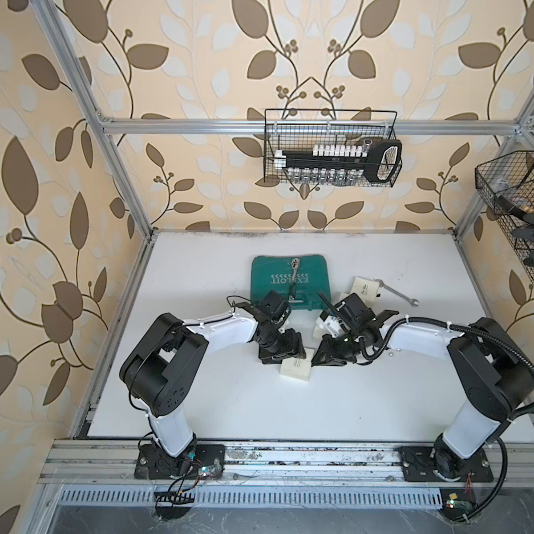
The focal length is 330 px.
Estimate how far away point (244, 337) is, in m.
0.647
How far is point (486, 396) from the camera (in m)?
0.475
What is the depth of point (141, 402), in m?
0.514
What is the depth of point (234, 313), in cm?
65.4
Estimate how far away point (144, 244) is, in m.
1.258
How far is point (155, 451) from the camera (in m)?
0.697
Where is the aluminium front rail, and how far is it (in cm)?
(66, 464), 75.9 cm
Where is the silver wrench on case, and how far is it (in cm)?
(295, 263), 104.8 cm
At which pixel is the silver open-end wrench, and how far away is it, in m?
(414, 301), 1.032 m
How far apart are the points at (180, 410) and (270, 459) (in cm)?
31.2
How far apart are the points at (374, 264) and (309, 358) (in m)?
0.426
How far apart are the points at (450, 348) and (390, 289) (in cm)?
56.9
